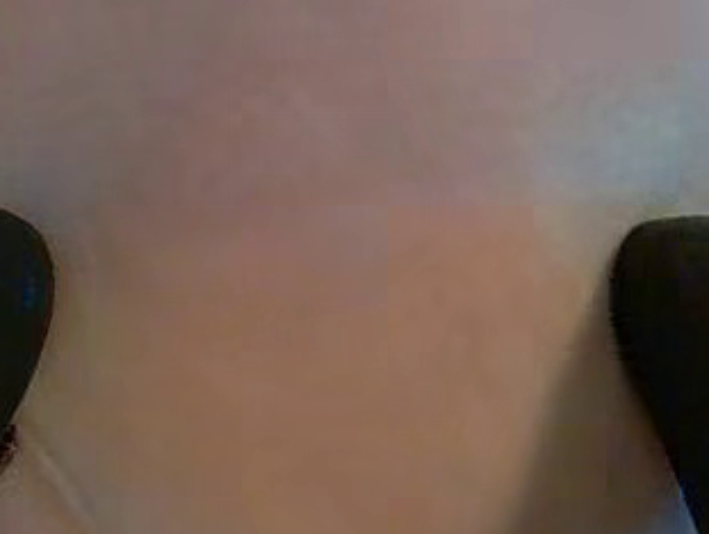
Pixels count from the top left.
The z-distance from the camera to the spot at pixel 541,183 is 4.0in.
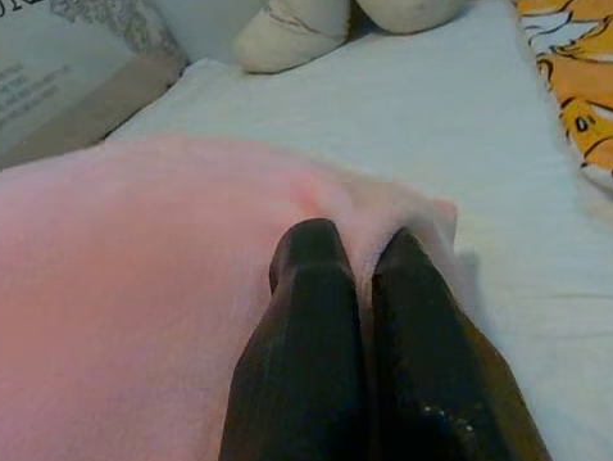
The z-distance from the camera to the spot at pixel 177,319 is 3.7in.
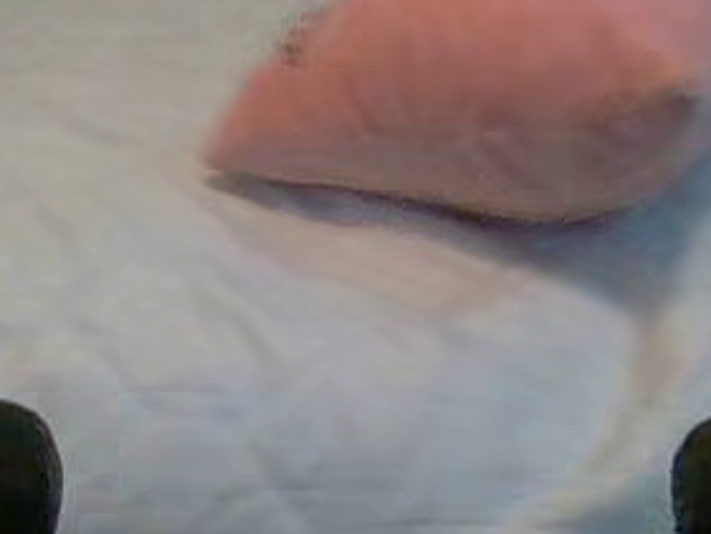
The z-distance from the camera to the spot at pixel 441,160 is 20.0in.
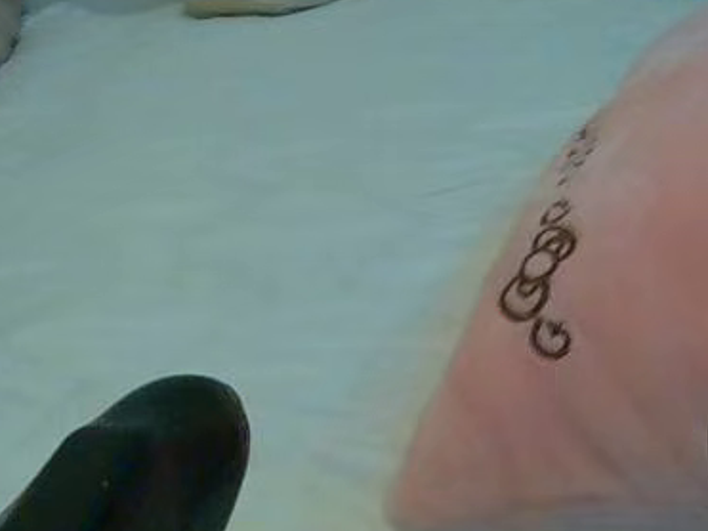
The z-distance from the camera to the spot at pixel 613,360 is 8.2in.
